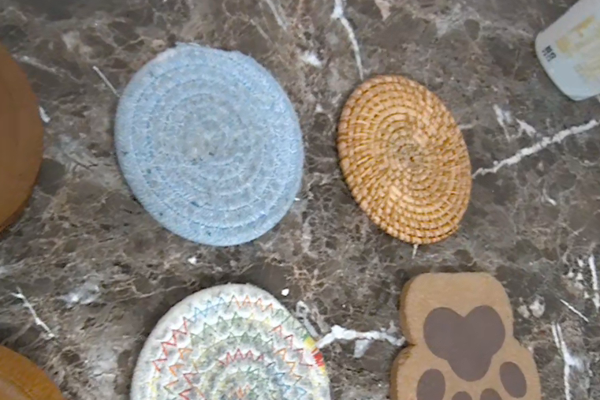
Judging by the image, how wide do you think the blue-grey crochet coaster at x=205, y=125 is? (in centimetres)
10.4 centimetres
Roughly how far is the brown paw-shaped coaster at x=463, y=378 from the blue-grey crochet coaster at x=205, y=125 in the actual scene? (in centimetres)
20.8 centimetres
